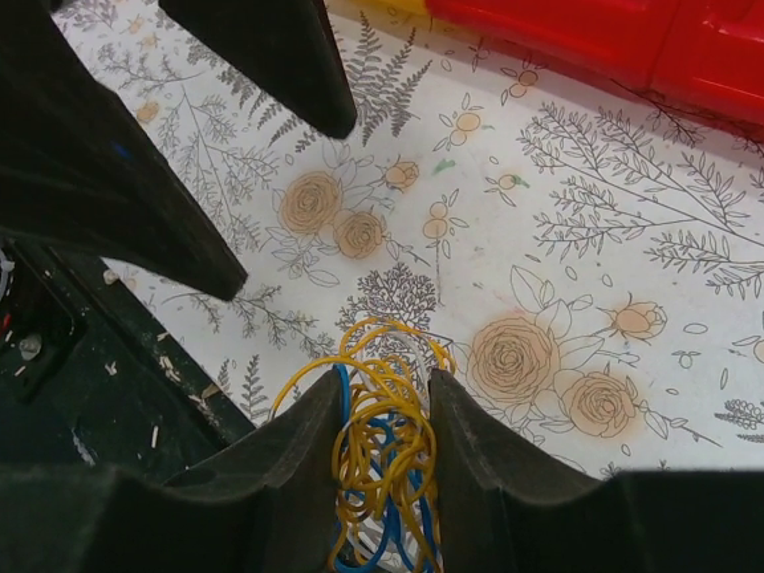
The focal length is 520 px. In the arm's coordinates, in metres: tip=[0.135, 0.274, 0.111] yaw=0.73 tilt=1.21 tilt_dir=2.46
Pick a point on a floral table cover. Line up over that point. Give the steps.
Floral table cover: pixel (608, 254)
Spot straight below the gripper: (386, 383)
Offset right in the picture ≈ 0.064 m
Offset up in the picture ≈ 0.069 m
Picture right, in the arm's axes = (cos(yaw), sin(yaw)) = (cos(0.73), sin(0.73)) = (0.745, 0.667)
Picture up, in the arm's axes = (-sin(yaw), cos(yaw)) = (-0.667, 0.745)
Move = offset right × picture right + offset up × picture up = 0.064 × (0.745, 0.667) + 0.069 × (-0.667, 0.745) = (0.002, 0.094) m
Goal = tip + move = (0.135, 0.274) + (0.002, 0.094) = (0.137, 0.368) m
Distance to move = √(0.002² + 0.094²) = 0.094 m
Lined up before the move (within 0.02 m)? 0.094 ≥ 0.02, so no
